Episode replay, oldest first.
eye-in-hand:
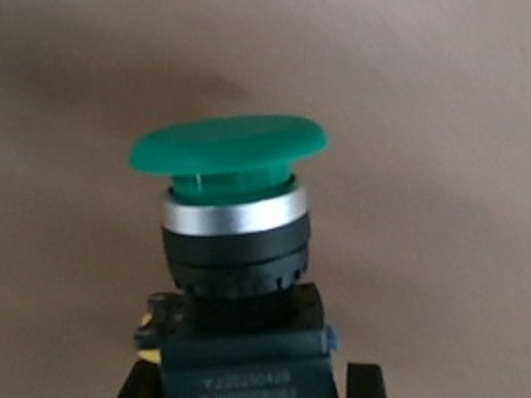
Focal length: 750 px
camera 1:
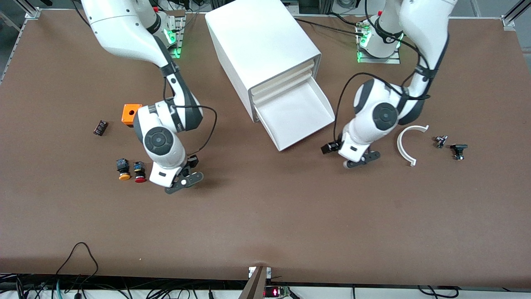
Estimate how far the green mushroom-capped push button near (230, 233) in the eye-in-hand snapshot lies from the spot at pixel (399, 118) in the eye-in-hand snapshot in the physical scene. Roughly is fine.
8cm

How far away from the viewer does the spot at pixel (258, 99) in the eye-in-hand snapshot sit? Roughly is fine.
20cm

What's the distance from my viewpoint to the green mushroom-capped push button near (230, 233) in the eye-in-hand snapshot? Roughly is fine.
14cm

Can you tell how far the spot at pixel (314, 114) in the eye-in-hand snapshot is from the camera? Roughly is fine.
21cm

